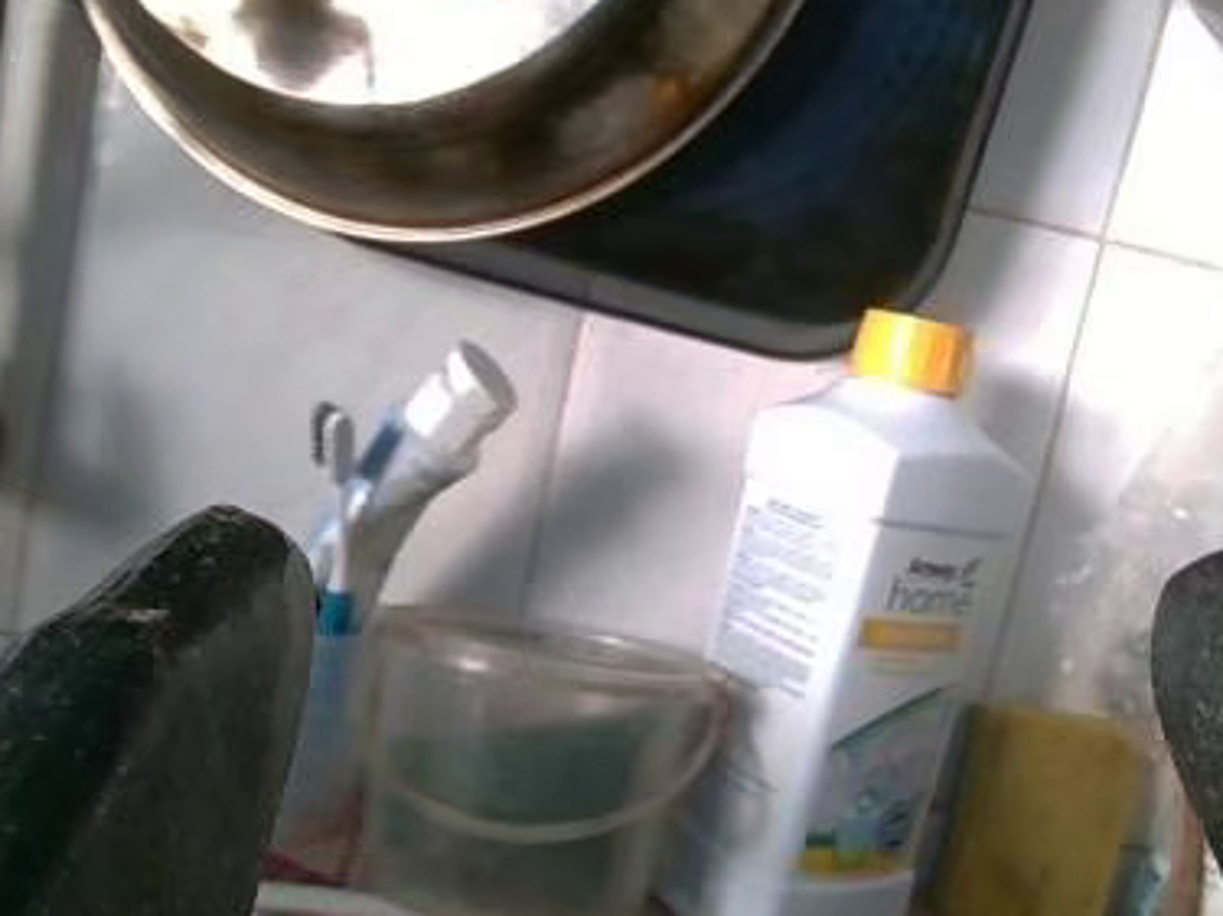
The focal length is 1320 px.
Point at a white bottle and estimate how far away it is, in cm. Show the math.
Location: (878, 513)
Opposite edges: (720, 622), (966, 672)
Size in pixels = sqrt((966 - 720)^2 + (672 - 622)^2) = 251 px
True size: about 8.7 cm
Depth = focal length * true size / size in pixels = 1320 * 8.7 / 251 = 45.8 cm
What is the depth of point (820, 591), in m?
0.431
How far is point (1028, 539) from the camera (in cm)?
52.8
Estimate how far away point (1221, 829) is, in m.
0.094
